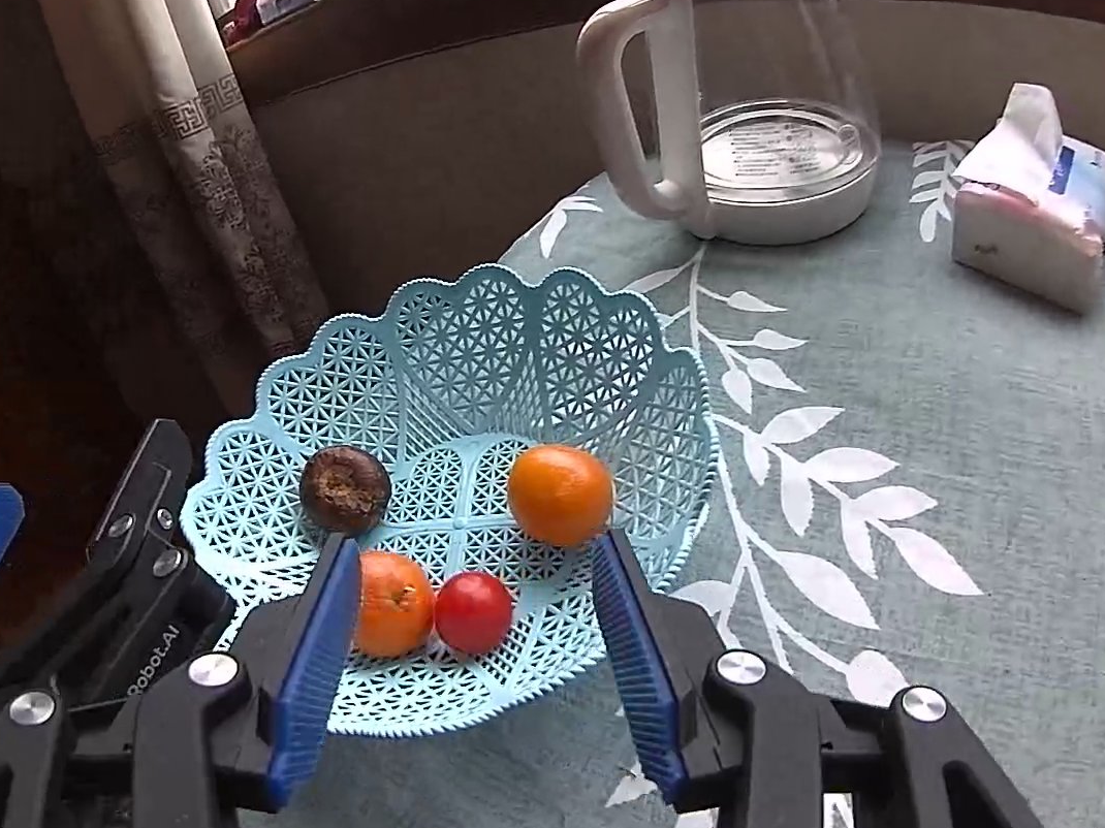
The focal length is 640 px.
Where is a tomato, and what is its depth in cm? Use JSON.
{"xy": [473, 610], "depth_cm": 21.1}
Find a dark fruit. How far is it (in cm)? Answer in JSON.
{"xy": [344, 491], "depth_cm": 27.0}
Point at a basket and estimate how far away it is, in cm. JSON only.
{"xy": [535, 345], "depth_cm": 29.5}
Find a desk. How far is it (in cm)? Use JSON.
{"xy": [948, 531], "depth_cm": 18.4}
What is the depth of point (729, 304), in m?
0.317
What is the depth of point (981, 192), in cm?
24.5
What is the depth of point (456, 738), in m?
0.198
